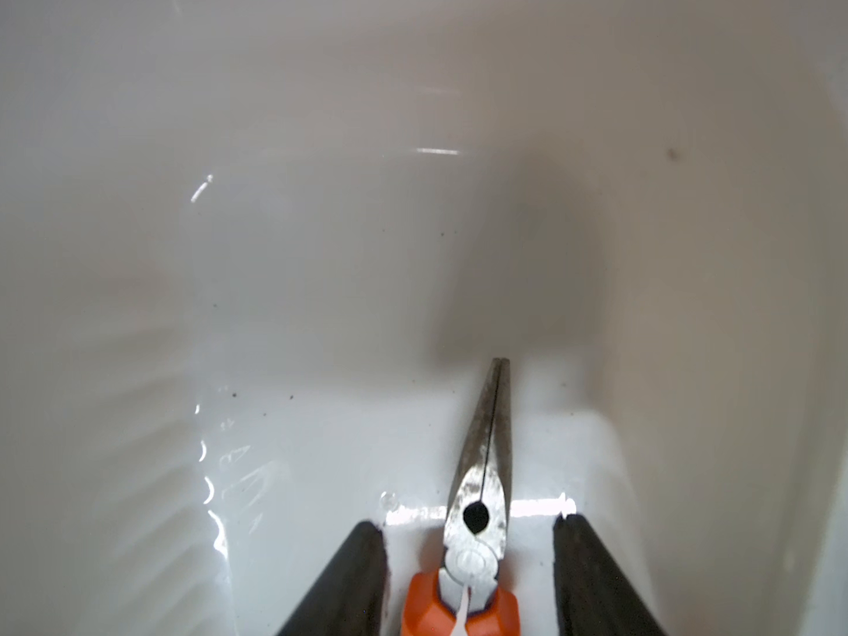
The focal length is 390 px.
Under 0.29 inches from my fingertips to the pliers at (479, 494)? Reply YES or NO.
NO
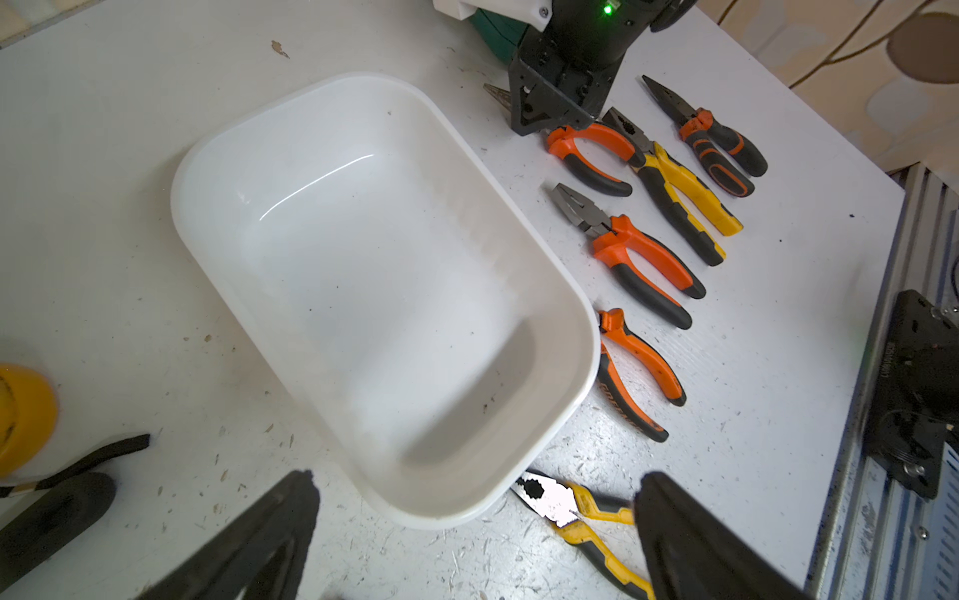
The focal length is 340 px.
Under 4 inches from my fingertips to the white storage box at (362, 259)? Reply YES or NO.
NO
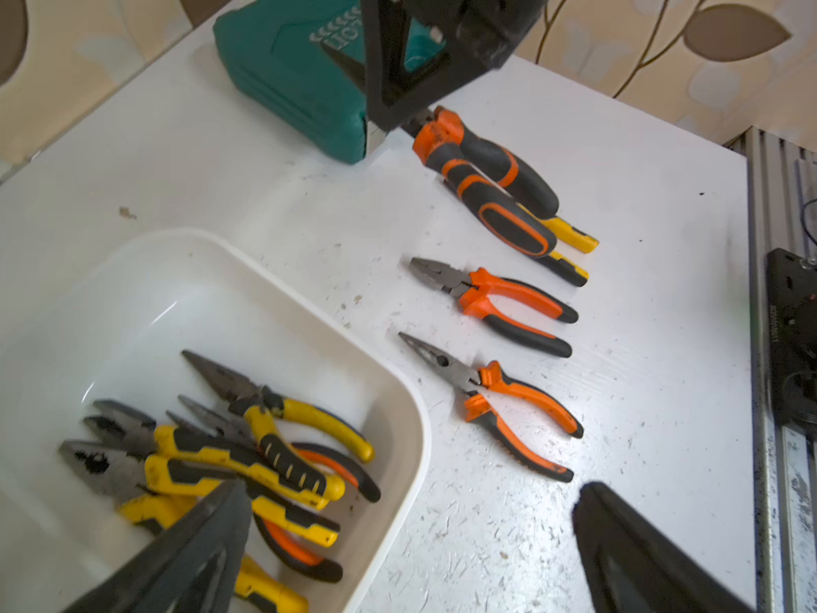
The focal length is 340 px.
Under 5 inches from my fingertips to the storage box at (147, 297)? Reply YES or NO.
NO
